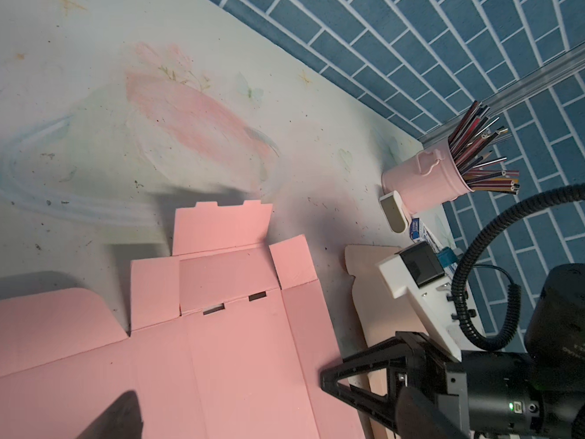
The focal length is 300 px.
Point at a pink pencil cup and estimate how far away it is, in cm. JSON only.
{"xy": [425, 178], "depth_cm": 48.6}
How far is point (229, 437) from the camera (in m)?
0.224
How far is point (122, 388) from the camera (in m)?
0.191
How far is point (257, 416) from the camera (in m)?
0.242
